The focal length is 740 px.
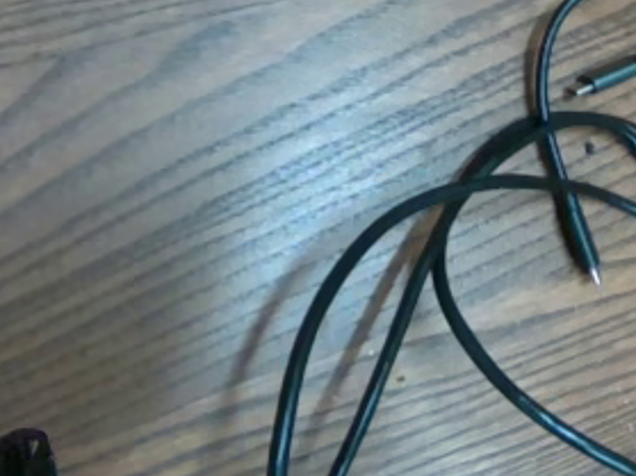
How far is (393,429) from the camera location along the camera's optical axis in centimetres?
25.7

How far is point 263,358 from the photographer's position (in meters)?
0.253

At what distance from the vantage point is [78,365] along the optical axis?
247mm

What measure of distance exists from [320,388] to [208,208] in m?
0.071

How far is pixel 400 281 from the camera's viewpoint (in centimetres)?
26.1

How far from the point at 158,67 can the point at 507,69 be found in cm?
12.4

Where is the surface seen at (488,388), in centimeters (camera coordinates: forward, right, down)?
(26.2, 6.2, 5.4)

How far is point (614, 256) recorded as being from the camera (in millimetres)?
271

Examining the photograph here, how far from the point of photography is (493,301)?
0.866ft

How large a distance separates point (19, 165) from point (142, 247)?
0.148 feet

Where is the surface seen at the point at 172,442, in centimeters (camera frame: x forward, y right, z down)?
(24.8, -4.6, 6.6)

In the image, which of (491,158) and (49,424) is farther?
(491,158)

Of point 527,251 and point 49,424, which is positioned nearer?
point 49,424

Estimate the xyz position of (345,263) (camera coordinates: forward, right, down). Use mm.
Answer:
(257, 10, 9)

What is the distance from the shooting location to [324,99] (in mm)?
260

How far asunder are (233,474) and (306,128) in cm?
11.8

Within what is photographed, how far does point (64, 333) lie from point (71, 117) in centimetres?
6.9

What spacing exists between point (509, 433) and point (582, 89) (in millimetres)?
132

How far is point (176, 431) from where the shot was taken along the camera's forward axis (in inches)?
9.80

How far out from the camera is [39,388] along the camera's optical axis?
0.245 metres
